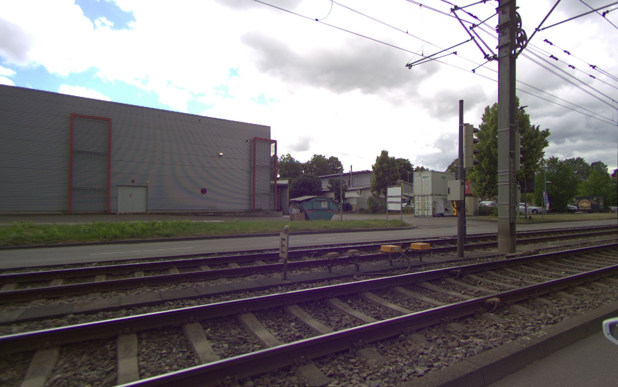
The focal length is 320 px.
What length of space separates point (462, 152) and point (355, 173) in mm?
59495

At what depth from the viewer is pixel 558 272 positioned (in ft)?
21.2

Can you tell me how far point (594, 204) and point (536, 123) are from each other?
34408 mm

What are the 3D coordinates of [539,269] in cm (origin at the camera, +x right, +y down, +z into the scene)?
(493, 152, 684)

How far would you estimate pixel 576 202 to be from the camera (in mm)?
53343

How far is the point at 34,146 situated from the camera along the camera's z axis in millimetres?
23850

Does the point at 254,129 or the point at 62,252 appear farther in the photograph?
the point at 254,129

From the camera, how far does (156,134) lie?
28585 millimetres

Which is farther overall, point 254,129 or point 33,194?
point 254,129

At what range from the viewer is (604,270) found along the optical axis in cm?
640

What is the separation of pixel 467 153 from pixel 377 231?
8.83m

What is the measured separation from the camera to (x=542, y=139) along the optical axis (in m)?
31.0

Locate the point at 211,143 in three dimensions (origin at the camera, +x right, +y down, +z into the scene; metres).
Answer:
(-9.89, -4.98, 31.35)

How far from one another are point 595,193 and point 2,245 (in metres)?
69.9

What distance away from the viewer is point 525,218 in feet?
97.1

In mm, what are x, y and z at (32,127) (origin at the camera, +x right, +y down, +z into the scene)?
(-20976, -4954, 23812)

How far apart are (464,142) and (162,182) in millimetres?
26967

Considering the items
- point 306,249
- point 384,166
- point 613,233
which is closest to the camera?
point 306,249

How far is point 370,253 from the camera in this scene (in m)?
7.94

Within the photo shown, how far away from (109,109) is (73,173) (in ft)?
19.0

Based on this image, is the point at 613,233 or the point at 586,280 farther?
the point at 613,233

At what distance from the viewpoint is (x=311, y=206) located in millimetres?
25685

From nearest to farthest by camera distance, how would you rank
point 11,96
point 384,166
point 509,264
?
point 509,264
point 11,96
point 384,166
